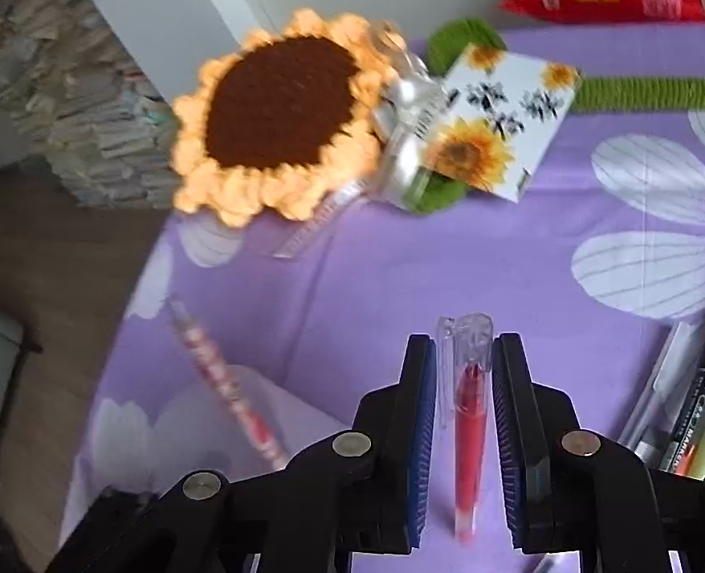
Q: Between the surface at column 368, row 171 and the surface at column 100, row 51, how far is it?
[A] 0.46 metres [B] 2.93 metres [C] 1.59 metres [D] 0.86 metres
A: D
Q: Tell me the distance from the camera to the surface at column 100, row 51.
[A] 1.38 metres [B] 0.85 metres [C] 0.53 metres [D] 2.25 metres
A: B
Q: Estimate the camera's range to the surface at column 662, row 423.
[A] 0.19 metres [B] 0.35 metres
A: A
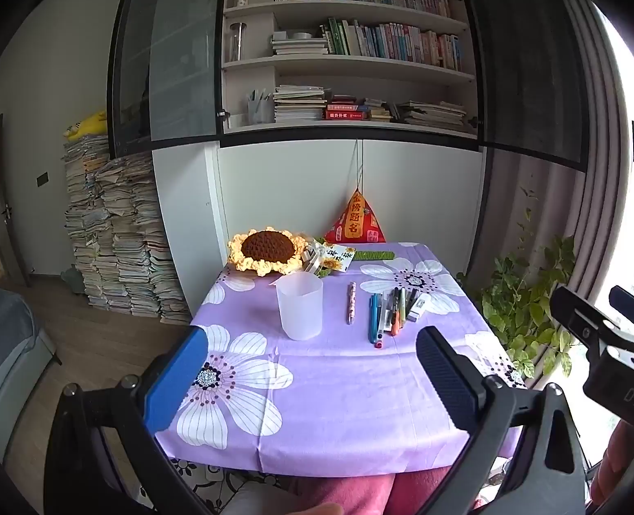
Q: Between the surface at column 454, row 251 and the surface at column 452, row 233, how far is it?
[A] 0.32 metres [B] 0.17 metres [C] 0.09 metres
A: C
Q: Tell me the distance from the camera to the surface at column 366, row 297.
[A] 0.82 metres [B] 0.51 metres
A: B
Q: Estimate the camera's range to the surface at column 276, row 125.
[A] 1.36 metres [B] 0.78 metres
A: B
